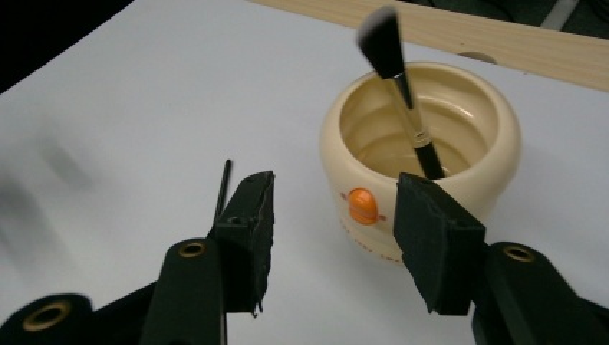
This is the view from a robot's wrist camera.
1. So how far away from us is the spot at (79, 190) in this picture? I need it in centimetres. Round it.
33 centimeters
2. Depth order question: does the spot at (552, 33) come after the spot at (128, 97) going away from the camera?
nope
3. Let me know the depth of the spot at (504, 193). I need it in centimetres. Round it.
22 centimeters
